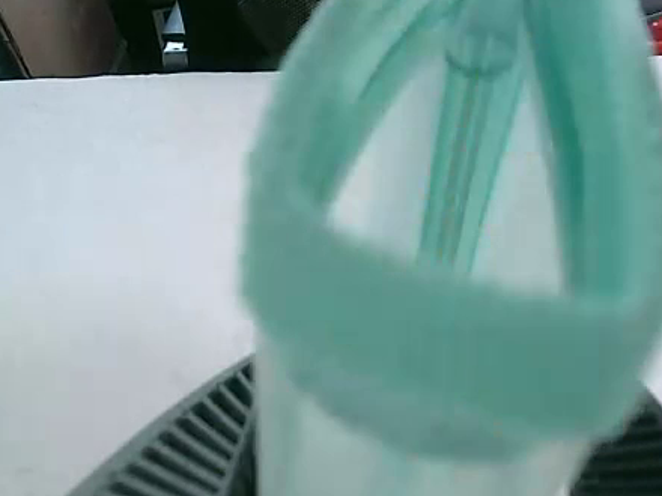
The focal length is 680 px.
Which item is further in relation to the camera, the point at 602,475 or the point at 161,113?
the point at 161,113

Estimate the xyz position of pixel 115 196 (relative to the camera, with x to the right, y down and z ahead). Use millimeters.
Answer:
(-124, -30, 389)

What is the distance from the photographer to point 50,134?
17.21 inches

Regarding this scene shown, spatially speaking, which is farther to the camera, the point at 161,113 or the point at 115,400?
the point at 161,113

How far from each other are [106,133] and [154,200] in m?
0.082

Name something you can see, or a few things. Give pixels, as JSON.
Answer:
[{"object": "mint-green pouch", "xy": [456, 359]}]

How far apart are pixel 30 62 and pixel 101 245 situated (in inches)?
33.47

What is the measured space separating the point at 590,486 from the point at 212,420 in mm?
53

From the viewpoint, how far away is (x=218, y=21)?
67.8cm

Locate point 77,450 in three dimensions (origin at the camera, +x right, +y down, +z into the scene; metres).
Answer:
(-0.100, 0.080, 0.272)

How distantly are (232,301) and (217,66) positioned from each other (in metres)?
0.463

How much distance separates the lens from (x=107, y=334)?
31.6 cm

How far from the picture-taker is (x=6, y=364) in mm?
305

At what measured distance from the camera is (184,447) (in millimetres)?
96

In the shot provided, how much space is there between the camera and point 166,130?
438mm

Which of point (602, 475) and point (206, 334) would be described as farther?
point (206, 334)

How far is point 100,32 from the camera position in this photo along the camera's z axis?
1341 millimetres

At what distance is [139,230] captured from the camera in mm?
367
